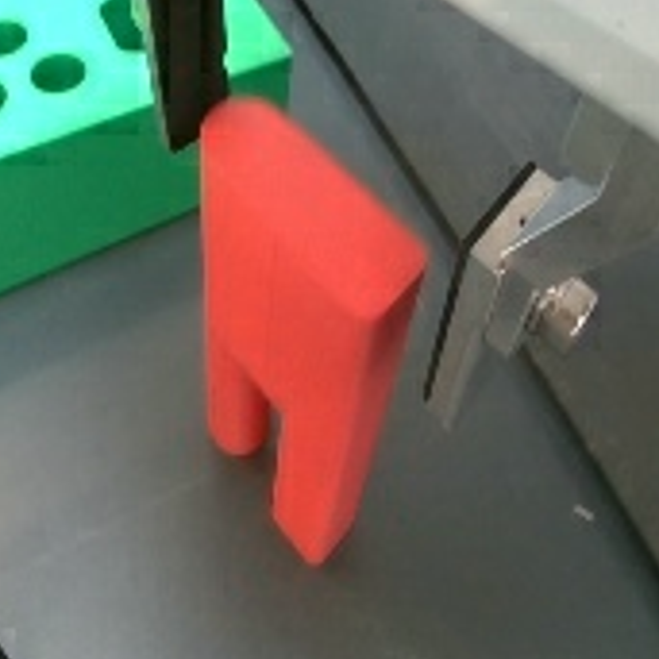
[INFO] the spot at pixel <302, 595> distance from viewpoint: 20.0 cm
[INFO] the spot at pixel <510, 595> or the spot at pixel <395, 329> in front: the spot at pixel <395, 329>
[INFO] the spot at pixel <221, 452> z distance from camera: 22.0 cm
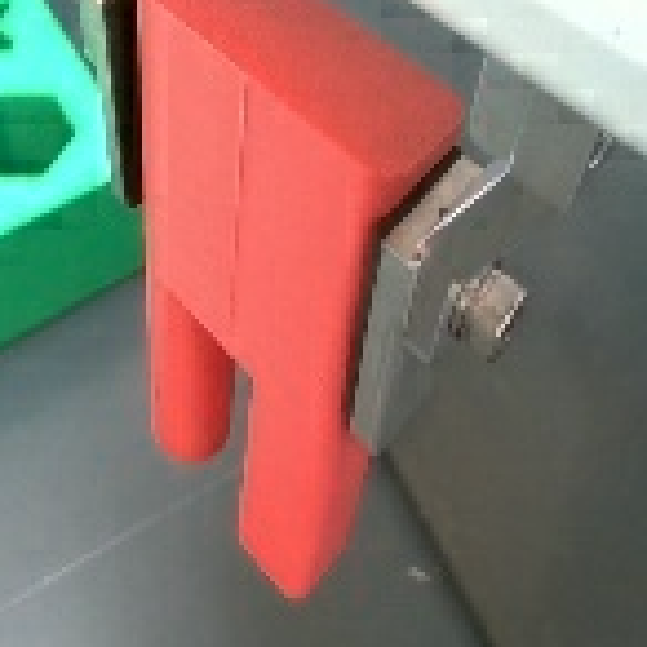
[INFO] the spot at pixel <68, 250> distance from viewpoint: 31.1 cm
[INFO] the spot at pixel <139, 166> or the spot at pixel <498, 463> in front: the spot at pixel <139, 166>
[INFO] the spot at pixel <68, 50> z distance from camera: 35.1 cm
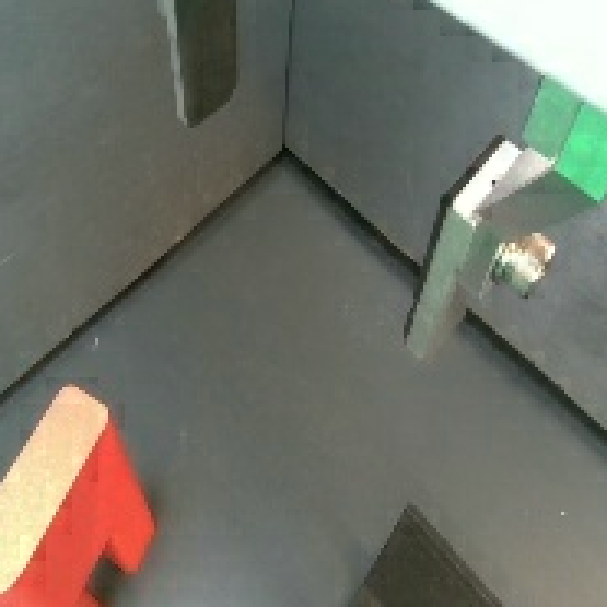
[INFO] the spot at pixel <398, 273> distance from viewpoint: 36.6 cm
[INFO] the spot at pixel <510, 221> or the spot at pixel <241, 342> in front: the spot at pixel <510, 221>
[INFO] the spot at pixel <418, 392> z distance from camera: 32.4 cm
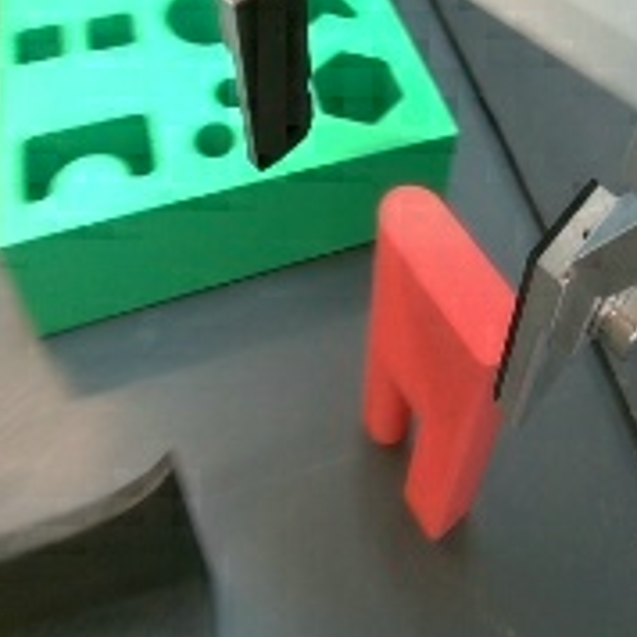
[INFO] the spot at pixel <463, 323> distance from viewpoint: 17.1 cm
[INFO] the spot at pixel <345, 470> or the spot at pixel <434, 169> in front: the spot at pixel <345, 470>
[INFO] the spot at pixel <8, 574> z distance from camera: 18.8 cm
